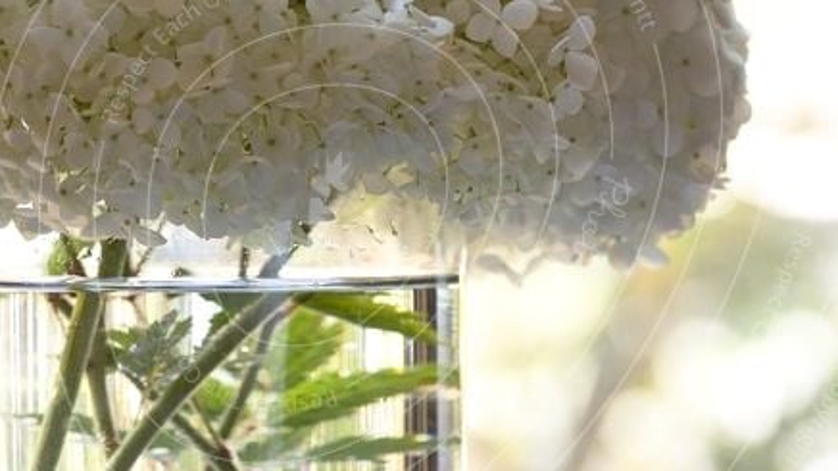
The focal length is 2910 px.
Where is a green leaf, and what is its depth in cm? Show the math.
Pixel: (339, 448)
Endpoints: (241, 450), (452, 439)
Apparent span = sqrt((452 - 241)**2 + (450 - 439)**2) = 211 px
Real span ~ 6.0 cm
Distance = focal length * real span / apparent span = 2910 * 6.0 / 211 = 82.7 cm
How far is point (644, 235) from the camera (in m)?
0.860
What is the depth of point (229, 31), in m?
0.756
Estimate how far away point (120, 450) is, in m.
0.815
